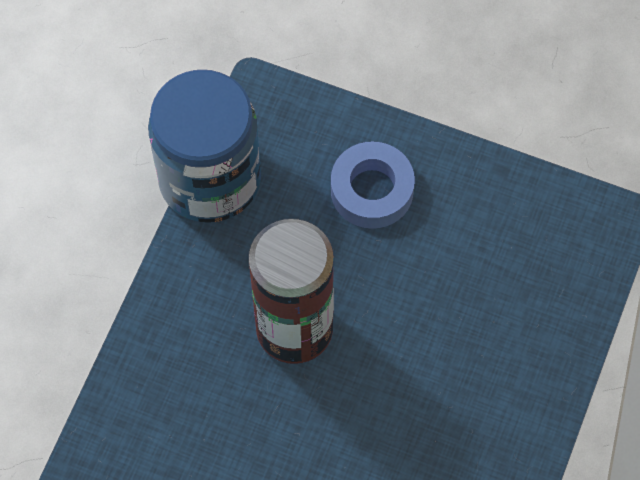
Given 3 m, is the jar at (205, 145) nearer the camera than that?
[1] Yes
[2] No
1

What is the depth value of the can at (292, 290)?
[1] 1.2 m
[2] 11.8 m
[3] 2.5 m
[4] 5.5 m
1

Looking at this photo, what's the depth of pixel (191, 126)?
[1] 1.8 m
[2] 1.3 m
[3] 2.7 m
2

What's the camera's distance to pixel (58, 52)?
[1] 3.3 m
[2] 5.1 m
[3] 2.1 m
[4] 1.4 m
4

Estimate depth: pixel (261, 249).
[1] 1.2 m
[2] 2.8 m
[3] 1.8 m
[4] 4.2 m
1

Could you estimate how far pixel (287, 345) is from the camera?
[1] 0.5 m
[2] 0.3 m
[3] 1.3 m
[4] 0.8 m
3

What is the depth value of pixel (329, 152)?
[1] 0.7 m
[2] 1.4 m
[3] 2.7 m
[4] 5.4 m
2

